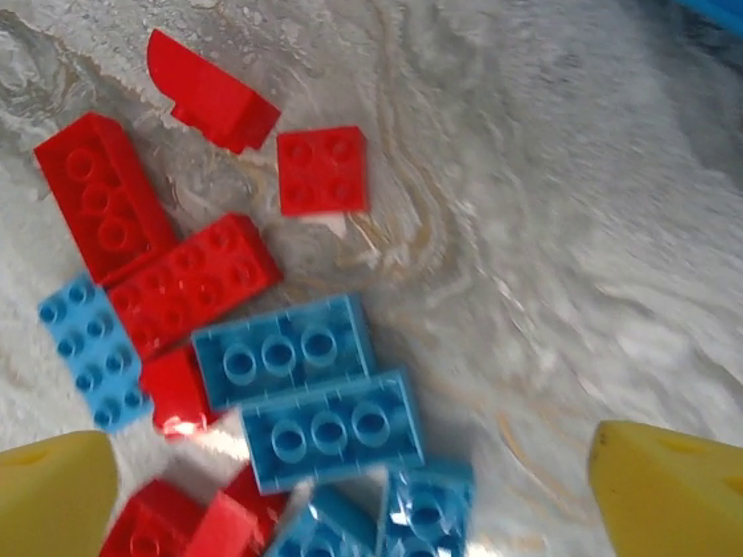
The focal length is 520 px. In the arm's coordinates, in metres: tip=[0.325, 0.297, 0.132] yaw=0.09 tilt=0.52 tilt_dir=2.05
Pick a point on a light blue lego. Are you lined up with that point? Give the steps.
Light blue lego: pixel (328, 537)
Where the gripper would land: (412, 352)
Error right in the picture ≈ -0.031 m
Error up in the picture ≈ -0.066 m
Picture right, in the arm's axes = (cos(yaw), sin(yaw)) = (cos(0.09), sin(0.09)) = (0.996, 0.090)
Picture up, in the arm's axes = (-sin(yaw), cos(yaw)) = (-0.090, 0.996)
Move = error right · picture right + error up · picture up = -0.031 · (0.996, 0.090) + (-0.066) · (-0.090, 0.996) = (-0.025, -0.069) m
Target = tip + move = (0.325, 0.297) + (-0.025, -0.069) = (0.300, 0.228) m
Length of the move = √((-0.025)² + (-0.069)²) = 0.073 m
Lined up (within 0.02 m)? 0.073 ≥ 0.02, so no
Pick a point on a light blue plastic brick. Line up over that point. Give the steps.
Light blue plastic brick: pixel (96, 349)
Where the gripper would land: (412, 352)
Error right in the picture ≈ -0.127 m
Error up in the picture ≈ 0.001 m
Picture right, in the arm's axes = (cos(yaw), sin(yaw)) = (cos(0.09), sin(0.09)) = (0.996, 0.090)
Picture up, in the arm's axes = (-sin(yaw), cos(yaw)) = (-0.090, 0.996)
Move = error right · picture right + error up · picture up = -0.127 · (0.996, 0.090) + 0.001 · (-0.090, 0.996) = (-0.127, -0.010) m
Target = tip + move = (0.325, 0.297) + (-0.127, -0.010) = (0.198, 0.287) m
Length of the move = √((-0.127)² + (-0.010)²) = 0.127 m
Lined up already (within 0.02 m)? 0.127 ≥ 0.02, so no
